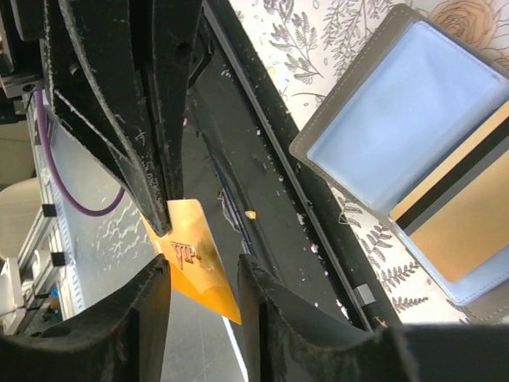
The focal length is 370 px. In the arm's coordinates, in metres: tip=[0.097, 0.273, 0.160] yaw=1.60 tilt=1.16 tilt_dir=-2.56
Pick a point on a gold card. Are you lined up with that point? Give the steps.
Gold card: pixel (185, 246)
Going straight down, the gripper lands at: (208, 257)
Gap right in the image ~ -0.018 m
Gap up in the image ~ 0.004 m
Image right, in the arm's axes = (cos(yaw), sin(yaw)) = (cos(1.60), sin(1.60)) = (-0.029, 1.000)
Image up, in the arm's axes = (-sin(yaw), cos(yaw)) = (-1.000, -0.029)
Move = gap right * image right + gap up * image up = -0.018 * (-0.029, 1.000) + 0.004 * (-1.000, -0.029) = (-0.003, -0.018) m
Goal = tip + move = (0.097, 0.273) + (-0.003, -0.018) = (0.094, 0.255) m
Distance to move = sqrt((-0.003)**2 + (-0.018)**2) = 0.018 m
Lined up (within 0.02 m)? 0.018 < 0.02, so yes
